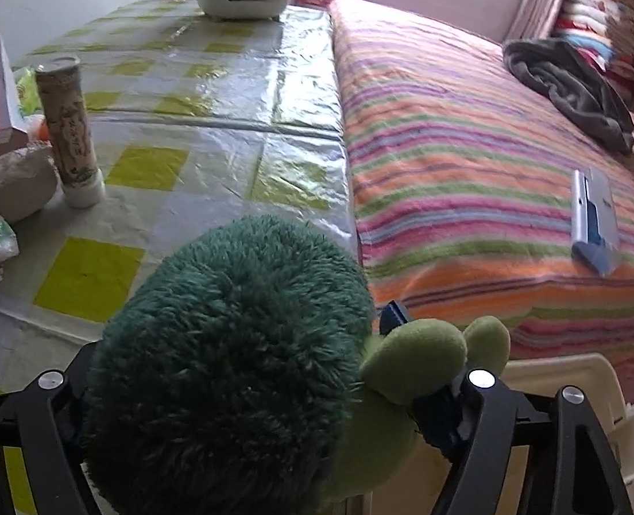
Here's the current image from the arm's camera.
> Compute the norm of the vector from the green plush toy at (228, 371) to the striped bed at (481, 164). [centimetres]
~34.1 cm
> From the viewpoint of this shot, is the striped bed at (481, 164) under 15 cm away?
no
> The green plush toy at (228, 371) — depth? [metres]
~0.067 m
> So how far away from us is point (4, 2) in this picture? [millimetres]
~387 mm
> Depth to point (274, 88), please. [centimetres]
~37.6 cm
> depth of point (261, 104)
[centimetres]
~34.2 cm
